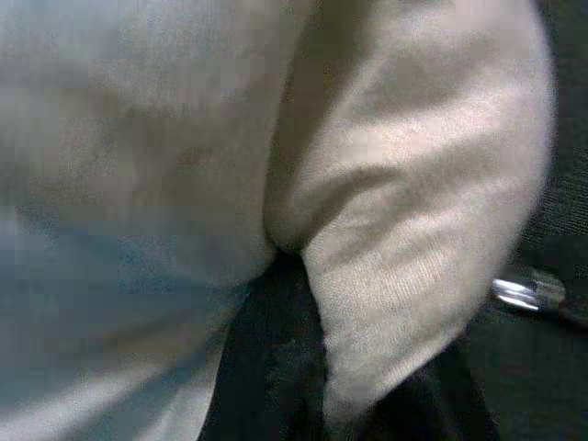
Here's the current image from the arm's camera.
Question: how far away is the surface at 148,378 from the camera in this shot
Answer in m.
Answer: 0.085 meters

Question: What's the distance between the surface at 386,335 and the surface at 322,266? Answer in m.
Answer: 0.014 meters

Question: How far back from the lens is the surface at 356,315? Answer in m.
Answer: 0.058 meters

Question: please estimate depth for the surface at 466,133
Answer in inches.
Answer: 2.3 inches

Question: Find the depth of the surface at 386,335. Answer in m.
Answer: 0.057 meters

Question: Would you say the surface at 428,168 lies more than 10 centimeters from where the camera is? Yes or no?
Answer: no

